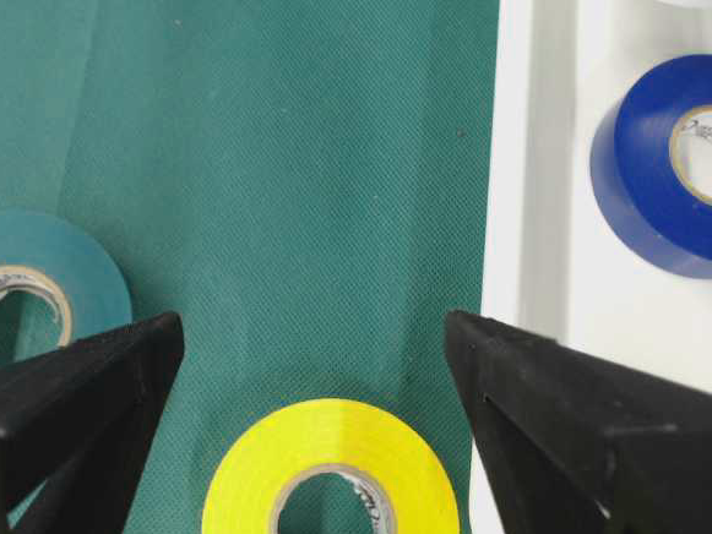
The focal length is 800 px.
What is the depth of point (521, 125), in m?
0.232
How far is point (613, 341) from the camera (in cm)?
26.4
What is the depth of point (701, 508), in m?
0.078
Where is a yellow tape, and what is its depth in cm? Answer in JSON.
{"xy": [246, 502], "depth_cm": 22.3}
